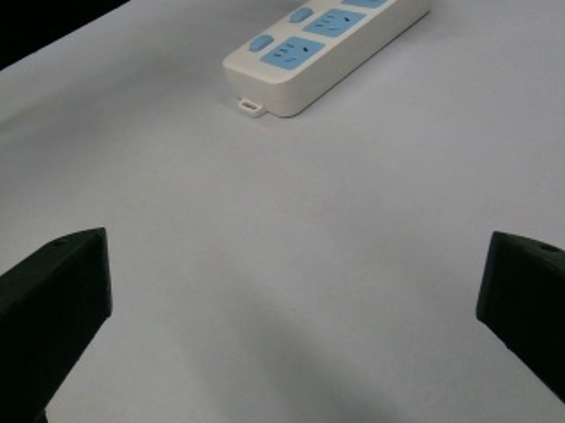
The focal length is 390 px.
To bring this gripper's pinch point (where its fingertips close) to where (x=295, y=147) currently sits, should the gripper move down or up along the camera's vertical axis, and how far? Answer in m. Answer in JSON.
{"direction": "up", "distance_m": 0.047}

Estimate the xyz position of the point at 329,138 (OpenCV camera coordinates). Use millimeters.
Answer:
(28, -45, 240)

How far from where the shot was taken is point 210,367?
164mm

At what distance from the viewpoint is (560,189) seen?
0.594 ft

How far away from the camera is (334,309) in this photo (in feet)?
0.55

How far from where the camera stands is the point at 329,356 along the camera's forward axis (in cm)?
15.6

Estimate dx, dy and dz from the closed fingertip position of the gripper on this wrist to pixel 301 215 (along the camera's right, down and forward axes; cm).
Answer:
(0.9, -0.4, 9.3)

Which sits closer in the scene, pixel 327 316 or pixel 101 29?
pixel 327 316

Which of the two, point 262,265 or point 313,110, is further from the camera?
point 313,110

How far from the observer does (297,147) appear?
241mm

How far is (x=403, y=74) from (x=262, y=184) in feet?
0.41

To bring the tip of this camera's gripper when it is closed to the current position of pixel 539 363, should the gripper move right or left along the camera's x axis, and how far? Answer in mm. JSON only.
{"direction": "right", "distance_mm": 50}

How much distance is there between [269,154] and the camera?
243 mm

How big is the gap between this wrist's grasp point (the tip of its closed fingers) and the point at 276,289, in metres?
0.07

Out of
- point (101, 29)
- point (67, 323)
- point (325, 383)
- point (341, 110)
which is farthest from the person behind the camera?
point (101, 29)

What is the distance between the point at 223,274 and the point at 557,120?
18.8 centimetres

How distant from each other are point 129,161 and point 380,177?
17.8 centimetres

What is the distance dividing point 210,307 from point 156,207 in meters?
0.09

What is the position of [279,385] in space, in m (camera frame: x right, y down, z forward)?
(-0.001, 0.069, 0.153)

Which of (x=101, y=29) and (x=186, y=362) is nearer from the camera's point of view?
(x=186, y=362)

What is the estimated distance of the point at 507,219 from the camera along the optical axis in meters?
0.18

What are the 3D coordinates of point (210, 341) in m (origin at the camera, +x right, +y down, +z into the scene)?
(-0.032, 0.059, 0.171)

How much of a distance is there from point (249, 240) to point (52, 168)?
198 mm

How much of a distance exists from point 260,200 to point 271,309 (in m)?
0.07

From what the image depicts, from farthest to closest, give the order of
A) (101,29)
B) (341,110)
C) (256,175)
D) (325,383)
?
1. (101,29)
2. (341,110)
3. (256,175)
4. (325,383)

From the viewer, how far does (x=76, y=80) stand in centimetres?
39.4

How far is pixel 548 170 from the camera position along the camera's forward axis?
18.9cm
